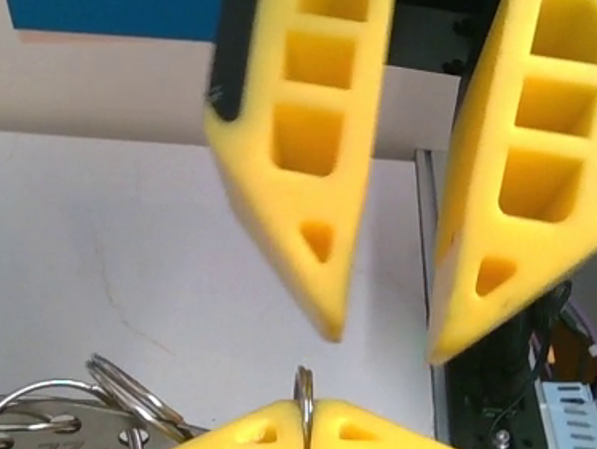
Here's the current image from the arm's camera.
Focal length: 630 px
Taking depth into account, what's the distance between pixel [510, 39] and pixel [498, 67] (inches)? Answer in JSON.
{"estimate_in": 0.2}
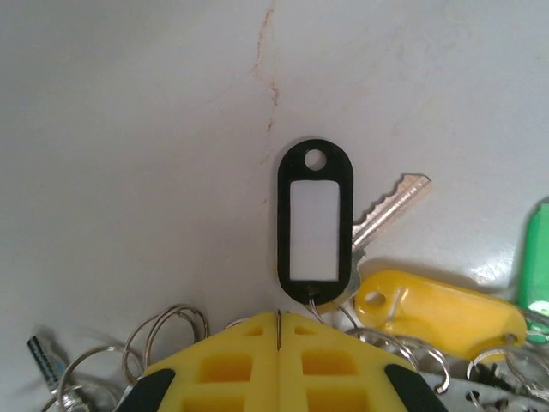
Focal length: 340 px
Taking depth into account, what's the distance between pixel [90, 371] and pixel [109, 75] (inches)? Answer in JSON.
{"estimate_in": 3.7}
